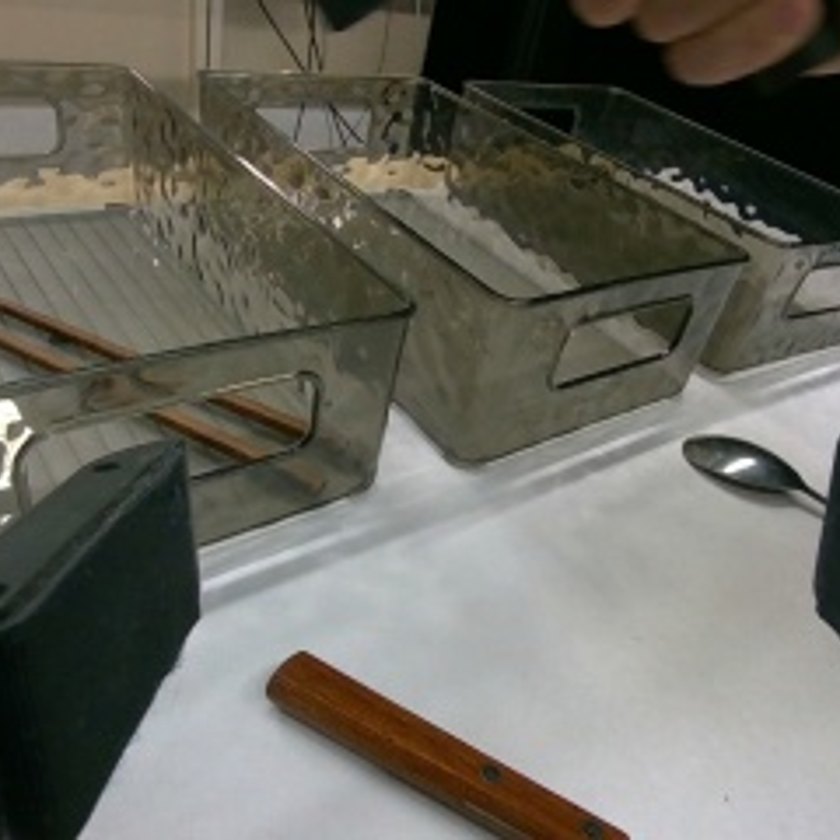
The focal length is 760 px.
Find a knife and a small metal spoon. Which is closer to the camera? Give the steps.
Knife: at (442, 764), depth ≈ 18.8 cm
Small metal spoon: at (754, 467), depth ≈ 33.6 cm
Comparison: 18.8 < 33.6
Closer: knife
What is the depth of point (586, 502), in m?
0.301
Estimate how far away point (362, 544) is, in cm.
25.8
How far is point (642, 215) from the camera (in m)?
0.388
